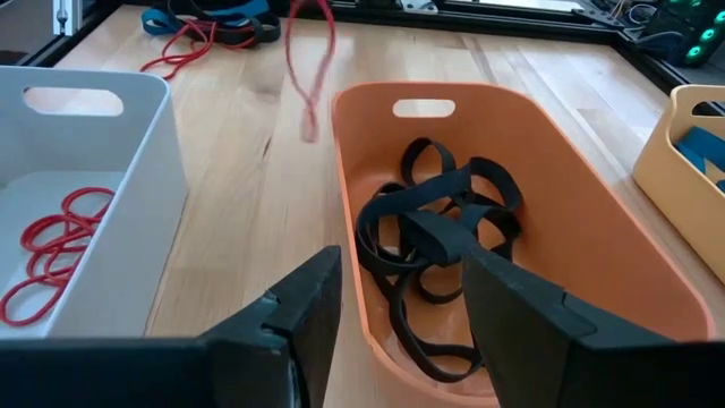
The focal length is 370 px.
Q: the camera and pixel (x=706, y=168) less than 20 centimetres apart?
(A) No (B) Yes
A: A
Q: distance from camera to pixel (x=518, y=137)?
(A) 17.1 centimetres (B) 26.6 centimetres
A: B
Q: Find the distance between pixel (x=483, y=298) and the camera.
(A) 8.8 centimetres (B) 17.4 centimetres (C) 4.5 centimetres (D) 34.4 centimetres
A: A
